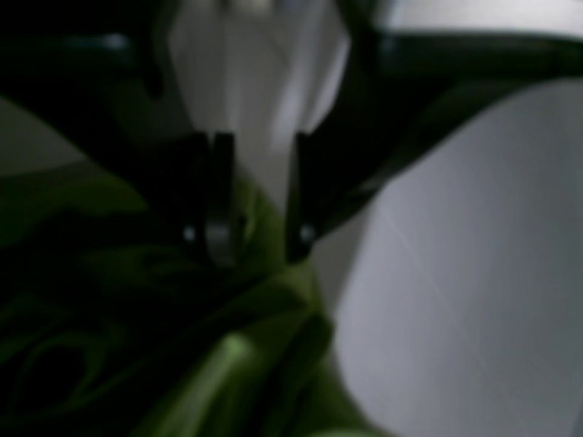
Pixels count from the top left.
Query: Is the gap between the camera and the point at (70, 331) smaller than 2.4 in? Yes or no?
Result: No
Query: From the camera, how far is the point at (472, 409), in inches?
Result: Around 9.1 in
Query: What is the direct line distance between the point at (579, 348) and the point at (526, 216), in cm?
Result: Around 13.8 cm
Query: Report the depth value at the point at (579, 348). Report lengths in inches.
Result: Around 12.5 in
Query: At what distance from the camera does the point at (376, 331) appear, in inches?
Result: Around 7.8 in
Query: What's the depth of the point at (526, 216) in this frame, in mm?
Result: Around 293 mm
